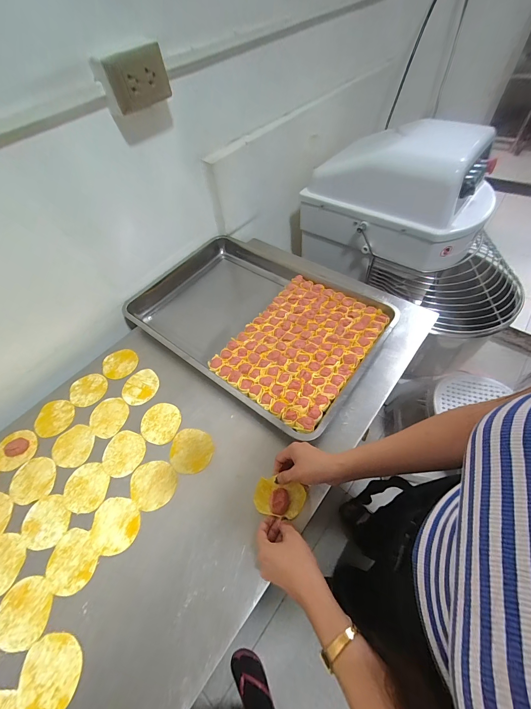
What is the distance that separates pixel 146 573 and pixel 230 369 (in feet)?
1.207

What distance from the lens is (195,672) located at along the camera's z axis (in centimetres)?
36.7

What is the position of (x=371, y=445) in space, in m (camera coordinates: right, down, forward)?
(0.150, 0.129, 0.393)

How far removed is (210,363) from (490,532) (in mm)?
517

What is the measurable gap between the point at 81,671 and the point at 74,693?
0.019m

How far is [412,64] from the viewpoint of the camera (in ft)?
2.234

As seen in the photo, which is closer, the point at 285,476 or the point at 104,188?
the point at 285,476

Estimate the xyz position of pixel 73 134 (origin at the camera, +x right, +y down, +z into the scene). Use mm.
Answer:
(-364, -416, 525)

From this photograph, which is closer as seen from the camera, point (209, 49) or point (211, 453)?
point (211, 453)

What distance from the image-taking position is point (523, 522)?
0.506 feet

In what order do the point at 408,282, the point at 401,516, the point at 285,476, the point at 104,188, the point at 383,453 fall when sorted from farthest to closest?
1. the point at 401,516
2. the point at 408,282
3. the point at 104,188
4. the point at 285,476
5. the point at 383,453

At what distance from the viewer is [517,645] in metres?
0.130

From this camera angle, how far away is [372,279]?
3.070 feet

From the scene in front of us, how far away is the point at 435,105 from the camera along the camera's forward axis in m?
0.935

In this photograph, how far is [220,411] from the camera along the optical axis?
57.6 cm

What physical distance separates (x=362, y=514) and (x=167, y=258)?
112.8 cm

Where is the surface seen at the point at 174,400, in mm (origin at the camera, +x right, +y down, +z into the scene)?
(-198, 101, 603)

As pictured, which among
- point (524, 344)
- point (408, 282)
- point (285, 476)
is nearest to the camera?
point (285, 476)

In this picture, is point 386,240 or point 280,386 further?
point 386,240

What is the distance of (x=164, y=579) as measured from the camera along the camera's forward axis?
42.7 centimetres

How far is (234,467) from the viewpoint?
0.522 m

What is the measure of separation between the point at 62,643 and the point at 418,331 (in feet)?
2.762

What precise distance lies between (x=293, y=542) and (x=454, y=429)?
0.847 feet
